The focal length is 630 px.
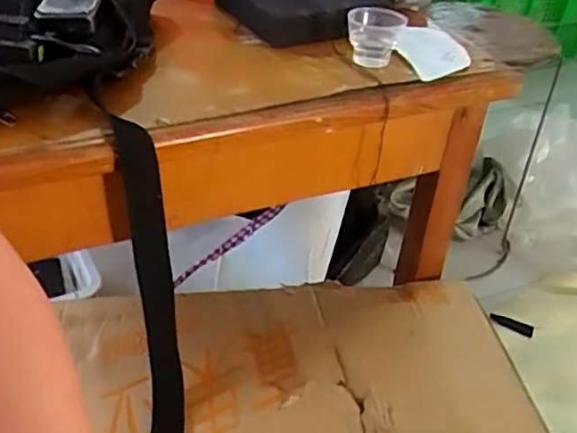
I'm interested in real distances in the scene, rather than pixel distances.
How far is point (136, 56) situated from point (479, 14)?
745 millimetres

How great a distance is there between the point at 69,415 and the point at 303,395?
1.158ft

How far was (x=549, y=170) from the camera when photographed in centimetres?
131.0

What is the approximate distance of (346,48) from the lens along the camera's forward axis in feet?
2.009

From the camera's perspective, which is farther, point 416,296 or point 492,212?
point 492,212

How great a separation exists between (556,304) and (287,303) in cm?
65.2

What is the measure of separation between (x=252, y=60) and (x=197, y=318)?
289mm

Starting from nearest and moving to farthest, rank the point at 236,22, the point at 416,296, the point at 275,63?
the point at 275,63
the point at 236,22
the point at 416,296

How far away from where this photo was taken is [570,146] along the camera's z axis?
137.6cm

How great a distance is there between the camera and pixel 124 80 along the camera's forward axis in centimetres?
52.2

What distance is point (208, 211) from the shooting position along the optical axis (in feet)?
1.932

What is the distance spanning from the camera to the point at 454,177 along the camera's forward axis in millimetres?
716

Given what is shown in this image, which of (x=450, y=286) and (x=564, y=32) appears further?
(x=564, y=32)

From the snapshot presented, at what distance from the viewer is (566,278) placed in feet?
3.940

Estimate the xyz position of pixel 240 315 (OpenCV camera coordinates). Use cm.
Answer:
(-5.5, 11.3, 71.3)

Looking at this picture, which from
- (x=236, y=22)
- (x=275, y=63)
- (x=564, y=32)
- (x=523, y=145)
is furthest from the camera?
(x=564, y=32)

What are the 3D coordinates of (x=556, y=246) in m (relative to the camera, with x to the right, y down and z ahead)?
(0.535, 0.060, 1.264)

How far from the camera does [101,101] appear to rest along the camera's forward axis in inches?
19.62

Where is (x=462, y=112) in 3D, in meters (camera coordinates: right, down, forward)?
(0.174, -0.103, 0.632)

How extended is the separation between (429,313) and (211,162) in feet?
1.109

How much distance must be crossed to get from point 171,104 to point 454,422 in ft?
1.329

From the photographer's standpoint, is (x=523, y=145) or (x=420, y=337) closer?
(x=420, y=337)

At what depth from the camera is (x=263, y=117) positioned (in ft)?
1.725
